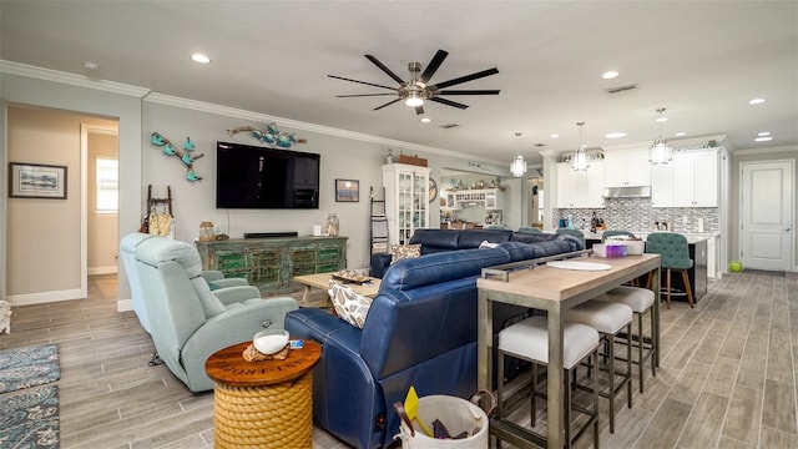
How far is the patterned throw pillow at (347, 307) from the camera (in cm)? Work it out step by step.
Edge pixels: (327, 289), (368, 311)
Actual size ≈ 24.4 cm
Size in the image = √((368 − 327)² + (311 − 289)²) = 47 px
Focal length ≈ 370 px
Distance from the camera = focal length × actual size ÷ size in the image = 370 × 24.4 ÷ 47 = 192.1 cm
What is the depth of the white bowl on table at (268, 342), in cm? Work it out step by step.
Edge pixels: (251, 341), (289, 341)
Actual size ≈ 16.6 cm
Size in the image = 289 − 251 = 38 px
Distance from the camera = focal length × actual size ÷ size in the image = 370 × 16.6 ÷ 38 = 161.6 cm
